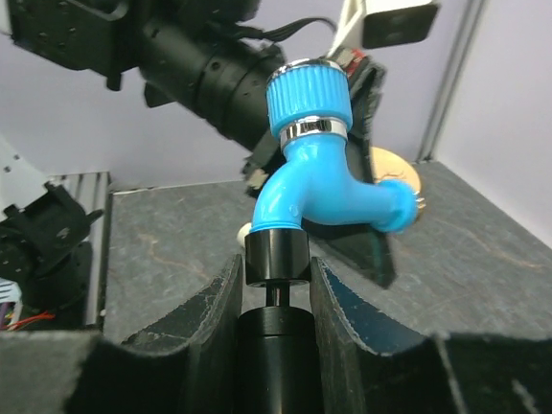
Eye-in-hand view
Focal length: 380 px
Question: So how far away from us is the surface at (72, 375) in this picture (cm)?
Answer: I'd estimate 3.2 cm.

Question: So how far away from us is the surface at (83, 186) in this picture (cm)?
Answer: I'd estimate 67.9 cm.

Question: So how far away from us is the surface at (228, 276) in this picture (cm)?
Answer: I'd estimate 12.2 cm.

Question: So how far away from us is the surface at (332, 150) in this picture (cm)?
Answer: I'd estimate 15.0 cm.

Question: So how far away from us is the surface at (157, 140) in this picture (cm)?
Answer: I'd estimate 71.7 cm.

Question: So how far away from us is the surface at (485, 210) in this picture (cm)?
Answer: I'd estimate 70.2 cm.

